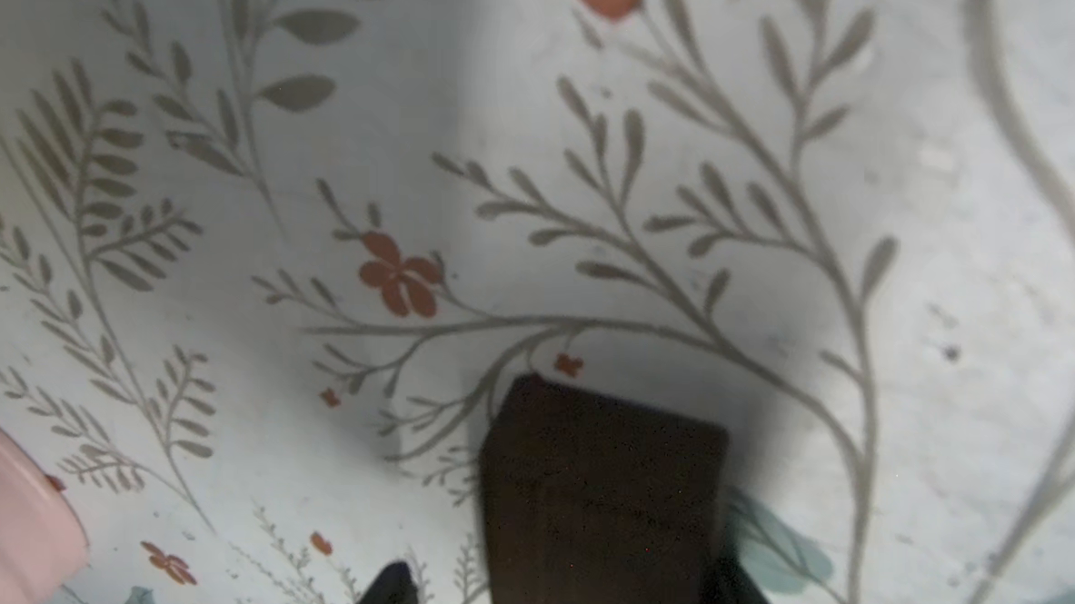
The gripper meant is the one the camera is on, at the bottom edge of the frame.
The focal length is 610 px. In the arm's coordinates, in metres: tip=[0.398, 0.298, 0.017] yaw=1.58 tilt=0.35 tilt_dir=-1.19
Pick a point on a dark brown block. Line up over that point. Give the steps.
Dark brown block: pixel (604, 551)
Where the gripper would land: (581, 582)
Gap right in the picture ≈ 0.005 m
Gap up in the picture ≈ 0.023 m
Picture right, in the arm's axes = (cos(yaw), sin(yaw)) = (cos(1.58), sin(1.58)) = (-0.009, 1.000)
Picture up, in the arm's axes = (-sin(yaw), cos(yaw)) = (-1.000, -0.009)
Move = gap right × picture right + gap up × picture up = 0.005 × (-0.009, 1.000) + 0.023 × (-1.000, -0.009) = (-0.023, 0.005) m
Target = tip + move = (0.398, 0.298) + (-0.023, 0.005) = (0.375, 0.303) m
Distance to move = √((-0.023)² + 0.005²) = 0.024 m
Lined up before the move (within 0.02 m)? 0.024 ≥ 0.02, so no
